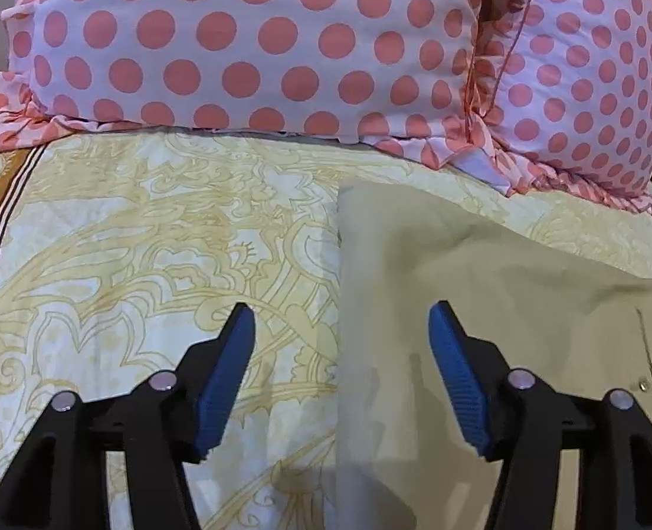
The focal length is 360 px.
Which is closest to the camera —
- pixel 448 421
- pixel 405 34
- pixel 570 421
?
pixel 570 421

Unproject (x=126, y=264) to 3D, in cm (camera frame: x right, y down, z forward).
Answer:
(-11.4, 0.2, 18.6)

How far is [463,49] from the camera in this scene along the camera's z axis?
0.283m

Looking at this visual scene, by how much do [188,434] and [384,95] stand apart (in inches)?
11.07

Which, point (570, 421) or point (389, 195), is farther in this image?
point (389, 195)

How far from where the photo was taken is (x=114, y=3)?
0.569ft

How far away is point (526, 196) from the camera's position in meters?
0.333

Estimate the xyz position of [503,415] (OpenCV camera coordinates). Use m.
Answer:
(0.040, 0.036, 0.072)

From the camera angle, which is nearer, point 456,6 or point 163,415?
point 163,415

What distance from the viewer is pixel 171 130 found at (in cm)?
26.5

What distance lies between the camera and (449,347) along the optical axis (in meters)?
0.101

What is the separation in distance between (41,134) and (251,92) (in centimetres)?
18.8

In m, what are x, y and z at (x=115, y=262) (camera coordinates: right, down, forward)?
(-0.121, 0.002, 0.184)

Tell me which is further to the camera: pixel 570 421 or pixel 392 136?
pixel 392 136

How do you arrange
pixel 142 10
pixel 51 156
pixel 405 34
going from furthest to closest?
pixel 405 34 > pixel 51 156 > pixel 142 10

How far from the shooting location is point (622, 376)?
0.627ft

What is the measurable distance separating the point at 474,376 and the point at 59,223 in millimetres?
238

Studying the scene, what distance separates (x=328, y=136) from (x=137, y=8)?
19.1 cm

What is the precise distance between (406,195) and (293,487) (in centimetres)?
18.5

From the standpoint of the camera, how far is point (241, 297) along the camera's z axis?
193mm

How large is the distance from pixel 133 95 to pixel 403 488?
0.301m

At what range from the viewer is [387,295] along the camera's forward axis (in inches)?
7.36

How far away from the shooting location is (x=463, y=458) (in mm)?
141
